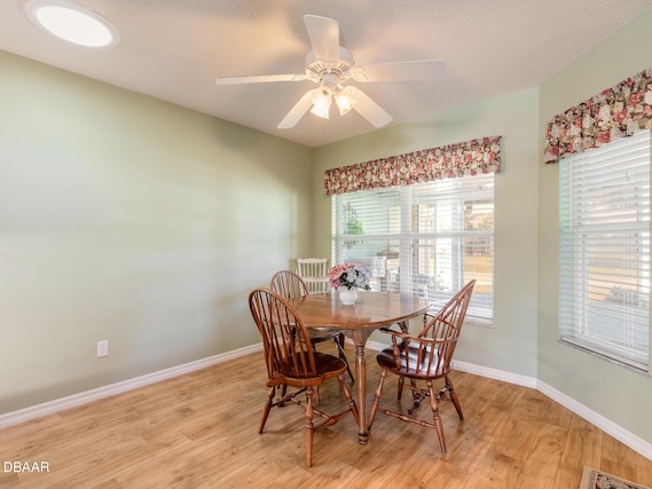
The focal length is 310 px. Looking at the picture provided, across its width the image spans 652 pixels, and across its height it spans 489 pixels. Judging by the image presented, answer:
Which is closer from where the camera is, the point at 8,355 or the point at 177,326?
the point at 8,355

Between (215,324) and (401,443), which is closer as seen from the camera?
(401,443)

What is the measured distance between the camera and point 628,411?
191cm

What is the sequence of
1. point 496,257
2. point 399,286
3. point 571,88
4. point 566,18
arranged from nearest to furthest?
1. point 566,18
2. point 571,88
3. point 496,257
4. point 399,286

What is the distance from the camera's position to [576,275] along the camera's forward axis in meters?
2.36

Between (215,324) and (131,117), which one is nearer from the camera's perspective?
(131,117)

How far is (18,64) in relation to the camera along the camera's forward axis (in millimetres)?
2144

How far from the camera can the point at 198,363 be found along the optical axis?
307cm

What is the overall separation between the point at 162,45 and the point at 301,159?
2276 mm

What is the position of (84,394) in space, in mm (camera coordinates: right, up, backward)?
(-1850, -1147, -2389)

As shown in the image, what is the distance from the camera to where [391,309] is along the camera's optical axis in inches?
86.2

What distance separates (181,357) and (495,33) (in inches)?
140

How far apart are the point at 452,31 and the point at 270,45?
114 cm

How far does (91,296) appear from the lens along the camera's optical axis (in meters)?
2.44

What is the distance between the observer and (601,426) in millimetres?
2053

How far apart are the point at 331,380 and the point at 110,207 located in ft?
7.79

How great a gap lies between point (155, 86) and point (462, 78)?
2507 mm

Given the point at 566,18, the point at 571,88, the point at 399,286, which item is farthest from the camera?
the point at 399,286

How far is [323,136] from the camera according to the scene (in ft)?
12.8

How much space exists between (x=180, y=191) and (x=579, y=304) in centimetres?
347

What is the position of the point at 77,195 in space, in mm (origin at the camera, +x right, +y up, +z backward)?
(-1901, 378, -2386)

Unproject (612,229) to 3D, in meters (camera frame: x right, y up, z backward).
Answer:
(1.89, 0.10, -2.08)

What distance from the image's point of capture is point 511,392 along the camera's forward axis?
8.44 ft
